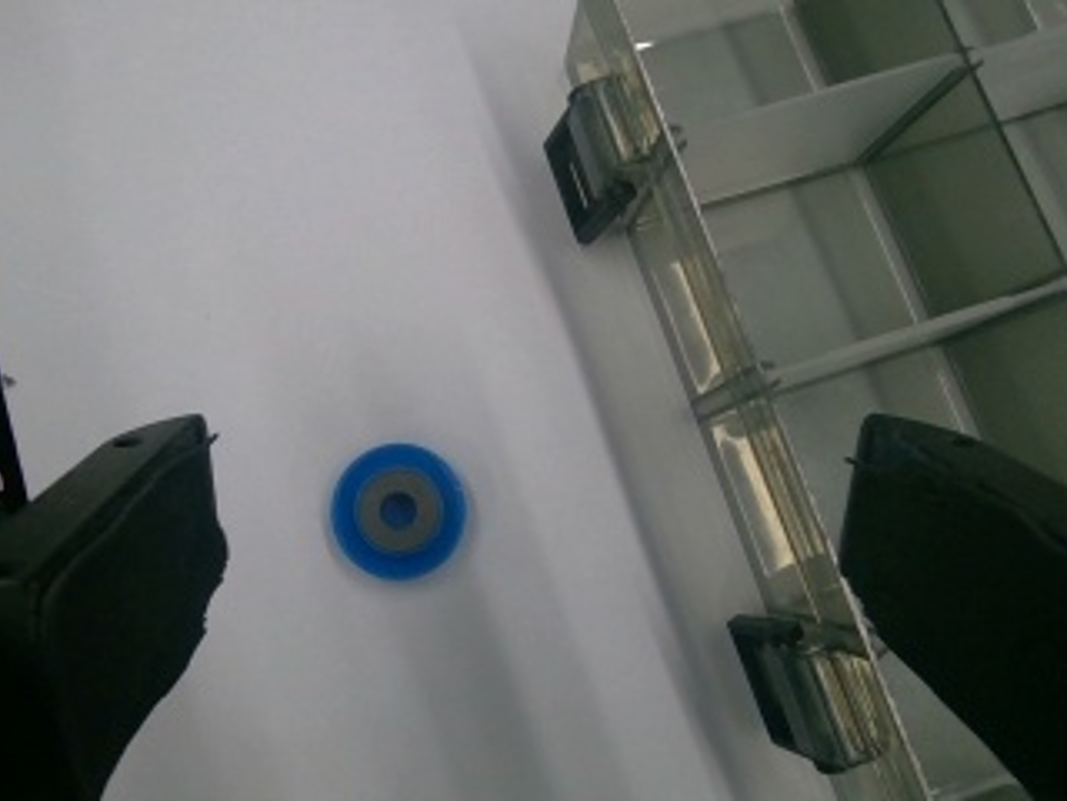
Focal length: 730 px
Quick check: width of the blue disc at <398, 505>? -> Approximately 2.9 cm
